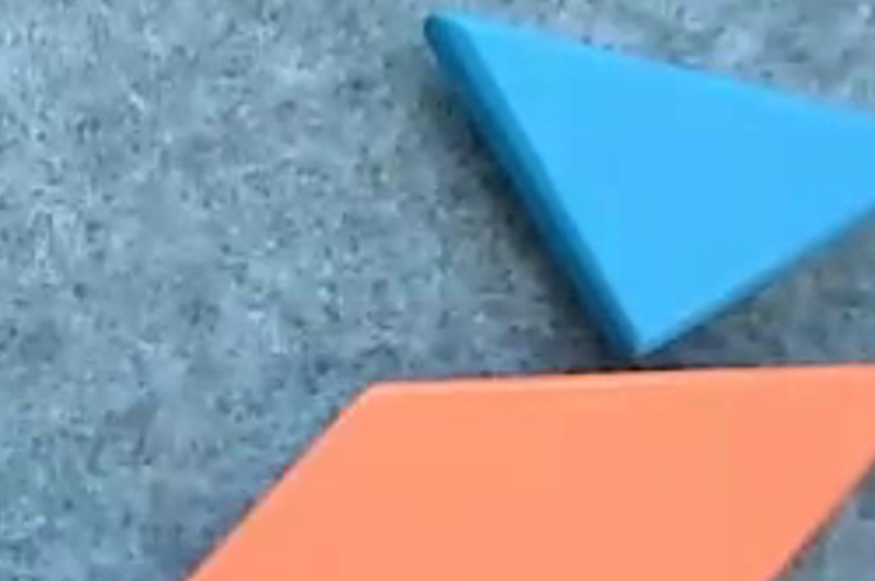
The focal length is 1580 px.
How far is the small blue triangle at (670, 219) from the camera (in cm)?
13.2
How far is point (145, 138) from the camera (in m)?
0.140
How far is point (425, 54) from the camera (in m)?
0.141
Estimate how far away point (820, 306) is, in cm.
13.8
